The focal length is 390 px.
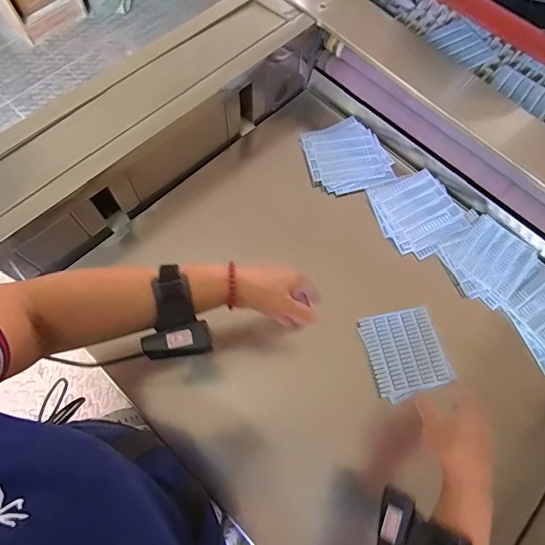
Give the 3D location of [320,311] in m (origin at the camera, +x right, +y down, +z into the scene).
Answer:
(0.125, 0.104, 1.015)

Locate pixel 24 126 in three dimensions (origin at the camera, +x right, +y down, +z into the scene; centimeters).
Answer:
(-33.8, -19.9, 52.6)

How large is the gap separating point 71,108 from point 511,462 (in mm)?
862

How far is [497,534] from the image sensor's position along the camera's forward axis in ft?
1.708

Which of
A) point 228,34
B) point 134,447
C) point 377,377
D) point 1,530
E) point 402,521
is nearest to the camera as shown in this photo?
point 1,530

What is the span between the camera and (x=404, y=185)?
655 mm

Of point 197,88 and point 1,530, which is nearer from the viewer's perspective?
point 1,530

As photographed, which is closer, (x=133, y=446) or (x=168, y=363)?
(x=133, y=446)

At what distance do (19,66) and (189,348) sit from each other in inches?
80.63

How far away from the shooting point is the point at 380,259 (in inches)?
38.07

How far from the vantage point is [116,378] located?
25.61 inches

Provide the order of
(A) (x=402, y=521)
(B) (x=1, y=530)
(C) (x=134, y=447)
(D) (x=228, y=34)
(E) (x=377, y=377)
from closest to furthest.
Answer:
(B) (x=1, y=530) → (A) (x=402, y=521) → (C) (x=134, y=447) → (E) (x=377, y=377) → (D) (x=228, y=34)

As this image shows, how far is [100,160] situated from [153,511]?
1.400 feet

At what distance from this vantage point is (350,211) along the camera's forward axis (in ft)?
3.054

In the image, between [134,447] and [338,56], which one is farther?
[338,56]

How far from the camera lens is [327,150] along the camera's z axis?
26.57 inches

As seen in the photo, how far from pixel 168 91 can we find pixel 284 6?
0.257 metres

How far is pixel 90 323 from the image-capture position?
384 millimetres

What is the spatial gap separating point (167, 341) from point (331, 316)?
67.5 cm

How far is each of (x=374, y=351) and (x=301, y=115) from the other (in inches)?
19.56

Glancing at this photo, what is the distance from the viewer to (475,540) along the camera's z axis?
0.328m

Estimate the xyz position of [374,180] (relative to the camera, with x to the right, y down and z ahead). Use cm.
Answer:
(17.3, -15.6, 65.6)

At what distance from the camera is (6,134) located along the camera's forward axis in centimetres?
51.7
